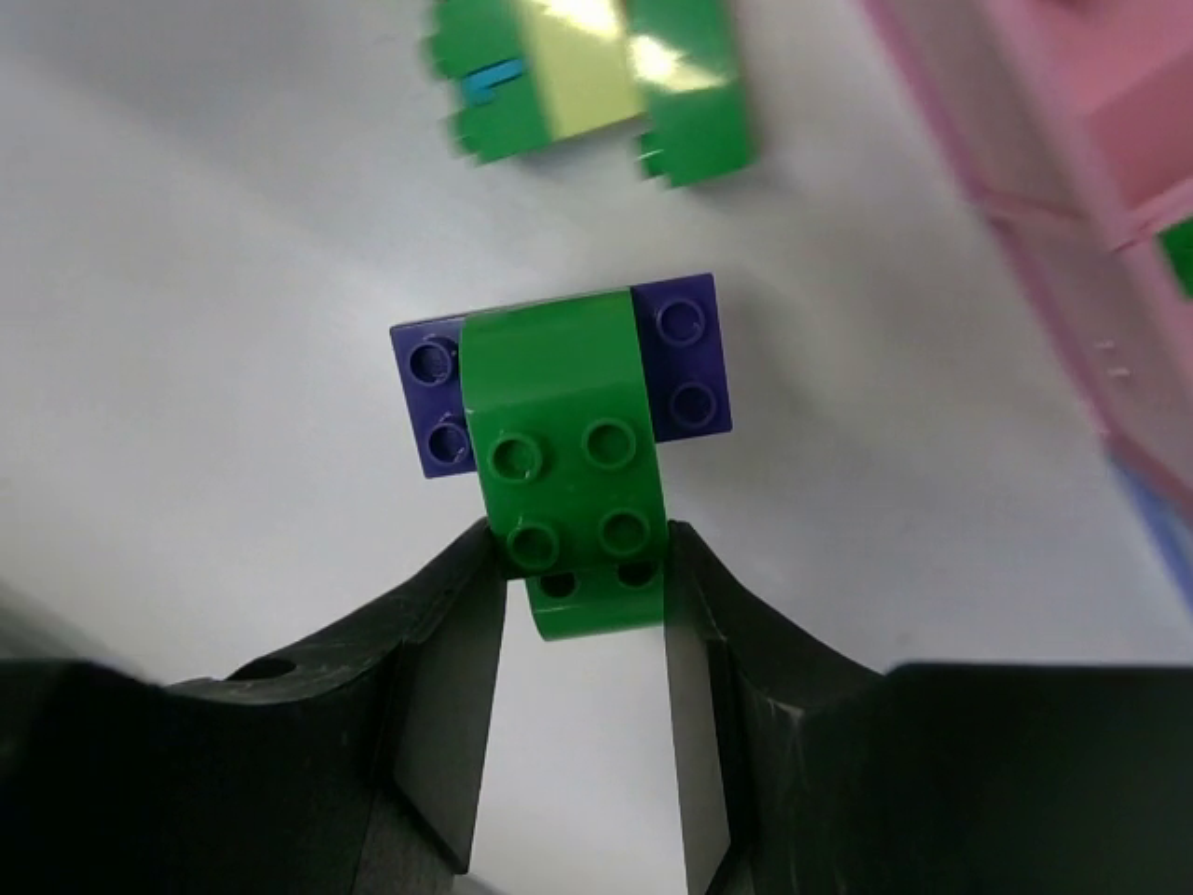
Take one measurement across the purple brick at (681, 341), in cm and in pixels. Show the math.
True size ≈ 3.0 cm
Edge pixels: (672, 280), (697, 435)
Size in the image = sqrt((697 - 672)^2 + (435 - 280)^2) = 157 px
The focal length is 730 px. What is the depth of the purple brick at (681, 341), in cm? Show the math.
Depth = focal length * true size / size in the image = 730 * 3.0 / 157 = 13.9 cm
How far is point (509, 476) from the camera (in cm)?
12.4
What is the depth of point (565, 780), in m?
0.27
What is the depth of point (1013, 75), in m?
0.10
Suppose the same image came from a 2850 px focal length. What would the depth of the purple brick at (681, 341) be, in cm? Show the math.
Depth = focal length * true size / size in the image = 2850 * 3.0 / 157 = 54.5 cm
